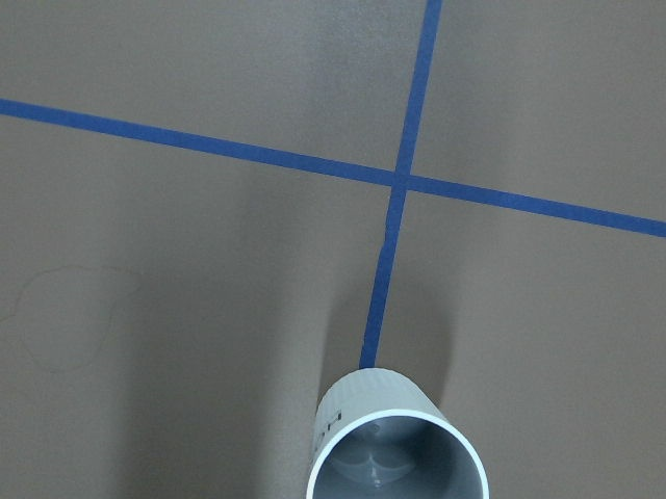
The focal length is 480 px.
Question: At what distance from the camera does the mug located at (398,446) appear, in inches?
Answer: Approximately 11.9 in

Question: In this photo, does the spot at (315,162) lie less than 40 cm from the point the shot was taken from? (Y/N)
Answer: Y

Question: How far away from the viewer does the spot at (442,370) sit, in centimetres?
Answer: Approximately 31.3 cm

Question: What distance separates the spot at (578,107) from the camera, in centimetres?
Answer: Approximately 31.6 cm

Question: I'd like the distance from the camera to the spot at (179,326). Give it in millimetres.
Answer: Approximately 309 mm

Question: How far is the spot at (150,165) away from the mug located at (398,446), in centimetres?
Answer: Approximately 23.8 cm

